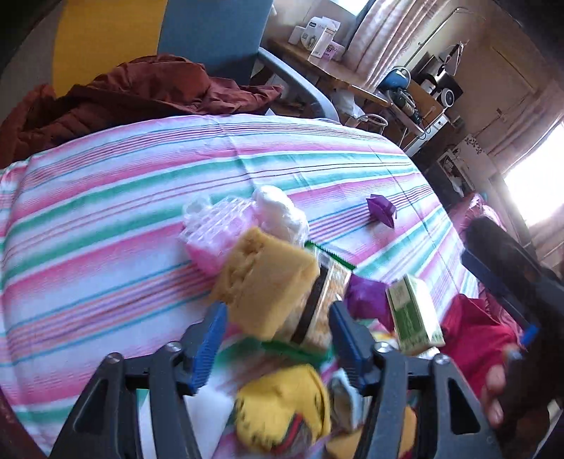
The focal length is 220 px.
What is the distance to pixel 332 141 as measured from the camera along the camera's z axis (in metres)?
0.354

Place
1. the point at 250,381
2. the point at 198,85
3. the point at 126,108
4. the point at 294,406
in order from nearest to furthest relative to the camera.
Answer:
the point at 294,406 < the point at 250,381 < the point at 126,108 < the point at 198,85

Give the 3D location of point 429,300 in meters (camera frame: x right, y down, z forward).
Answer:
(0.139, 0.049, 0.158)

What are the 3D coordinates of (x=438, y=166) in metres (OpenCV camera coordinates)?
(1.833, -0.910, 1.837)

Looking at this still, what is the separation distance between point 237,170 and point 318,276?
0.479 feet

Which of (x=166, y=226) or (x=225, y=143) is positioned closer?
(x=166, y=226)

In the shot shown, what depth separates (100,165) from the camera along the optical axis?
0.166m

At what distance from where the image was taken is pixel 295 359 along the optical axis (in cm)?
16.5

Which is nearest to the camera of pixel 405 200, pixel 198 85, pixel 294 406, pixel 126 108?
pixel 294 406

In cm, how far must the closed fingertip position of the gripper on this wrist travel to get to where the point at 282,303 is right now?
0.5

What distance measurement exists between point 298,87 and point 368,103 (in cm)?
69.2

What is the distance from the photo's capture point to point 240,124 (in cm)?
27.6

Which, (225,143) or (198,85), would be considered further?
(198,85)

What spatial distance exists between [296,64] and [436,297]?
93.8 centimetres

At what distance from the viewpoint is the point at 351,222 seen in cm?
27.1

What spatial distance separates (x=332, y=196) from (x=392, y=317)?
0.565 feet

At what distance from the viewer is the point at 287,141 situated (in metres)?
0.297

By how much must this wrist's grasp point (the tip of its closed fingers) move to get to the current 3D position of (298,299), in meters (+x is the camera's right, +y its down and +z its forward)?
(0.015, 0.000, 0.011)

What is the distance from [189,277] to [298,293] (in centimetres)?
8.9

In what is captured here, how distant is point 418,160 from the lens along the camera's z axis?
2.026 metres

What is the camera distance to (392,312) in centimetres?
17.4

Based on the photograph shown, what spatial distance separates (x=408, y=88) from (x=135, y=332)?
2282 millimetres

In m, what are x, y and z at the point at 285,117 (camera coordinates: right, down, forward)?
(0.015, -0.227, 0.335)

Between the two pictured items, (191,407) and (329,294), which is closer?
(191,407)

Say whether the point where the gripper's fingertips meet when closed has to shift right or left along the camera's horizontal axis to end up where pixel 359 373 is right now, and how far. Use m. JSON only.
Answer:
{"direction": "right", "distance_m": 0.031}

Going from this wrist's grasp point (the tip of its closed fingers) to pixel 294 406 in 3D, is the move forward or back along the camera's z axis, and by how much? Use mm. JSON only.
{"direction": "back", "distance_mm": 22}

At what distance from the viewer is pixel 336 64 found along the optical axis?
0.821m
